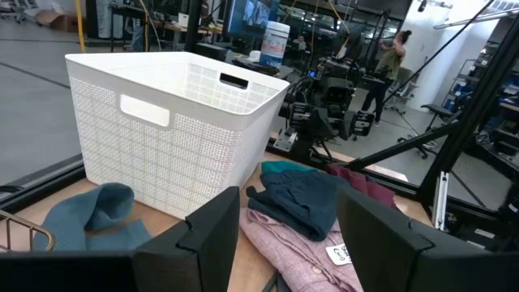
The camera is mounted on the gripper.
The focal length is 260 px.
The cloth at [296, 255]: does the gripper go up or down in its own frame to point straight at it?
Down
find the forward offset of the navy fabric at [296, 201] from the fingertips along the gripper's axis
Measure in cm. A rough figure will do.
About 29 cm
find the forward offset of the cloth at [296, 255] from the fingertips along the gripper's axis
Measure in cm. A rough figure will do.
About 21 cm
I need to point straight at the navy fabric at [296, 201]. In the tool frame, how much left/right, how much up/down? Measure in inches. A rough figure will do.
2 in right, then 7 in down
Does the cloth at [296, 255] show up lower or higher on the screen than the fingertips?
Lower
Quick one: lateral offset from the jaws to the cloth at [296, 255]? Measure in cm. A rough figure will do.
4 cm right
